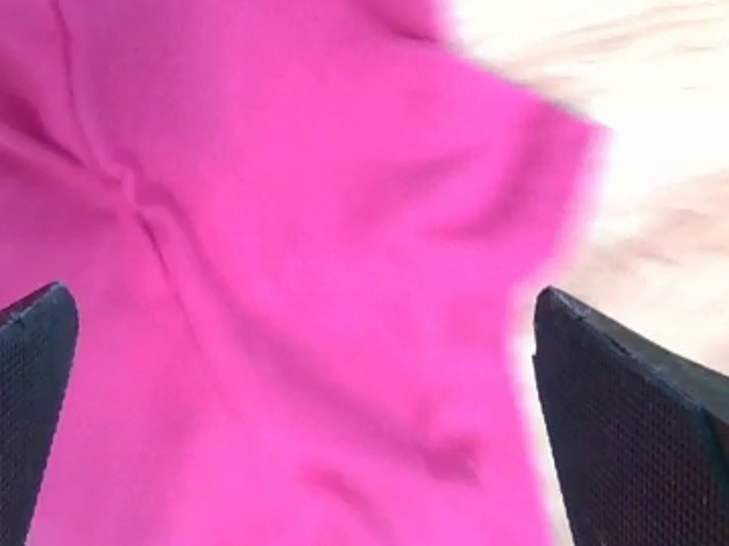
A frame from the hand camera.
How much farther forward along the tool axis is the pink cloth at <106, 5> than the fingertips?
0.095 meters
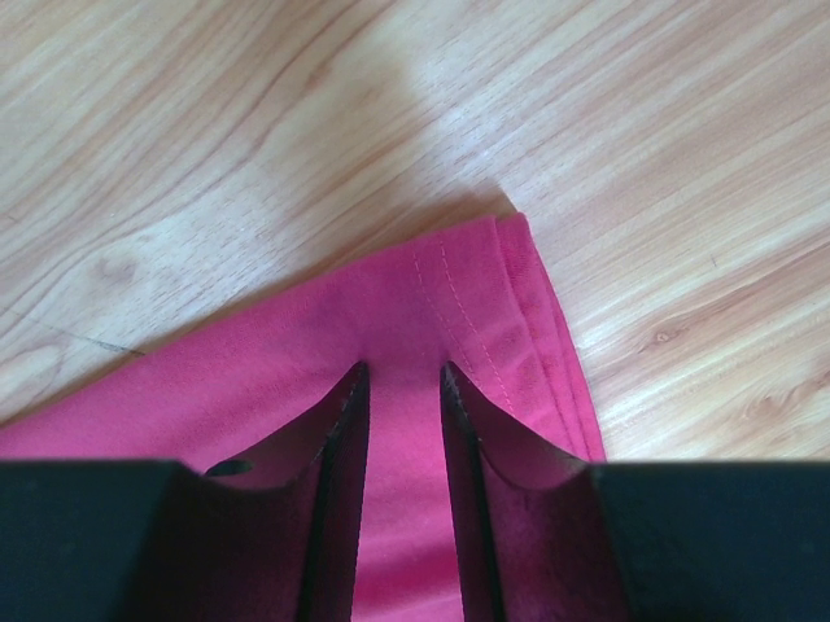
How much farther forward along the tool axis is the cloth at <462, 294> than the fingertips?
0.009 meters
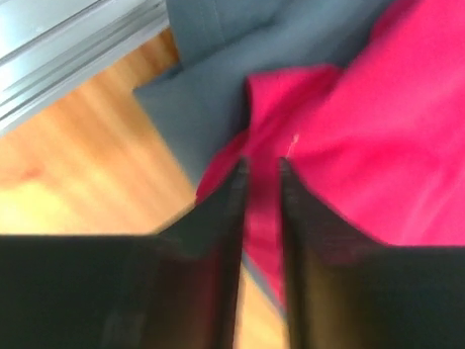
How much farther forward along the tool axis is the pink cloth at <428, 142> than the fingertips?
0.039 meters
